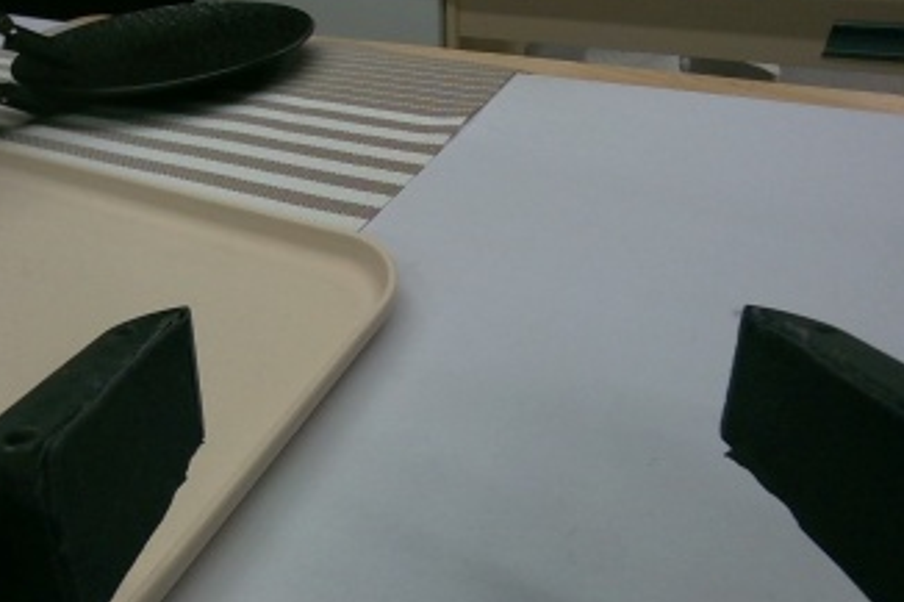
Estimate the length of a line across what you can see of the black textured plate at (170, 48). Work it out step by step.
Physical size ≈ 19.8 cm
Edge pixels: (15, 73), (311, 24)
Apparent size = √((311 − 15)² + (73 − 24)²) = 300 px
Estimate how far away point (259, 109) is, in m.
0.371
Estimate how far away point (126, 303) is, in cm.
22.3
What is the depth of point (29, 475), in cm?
6.1
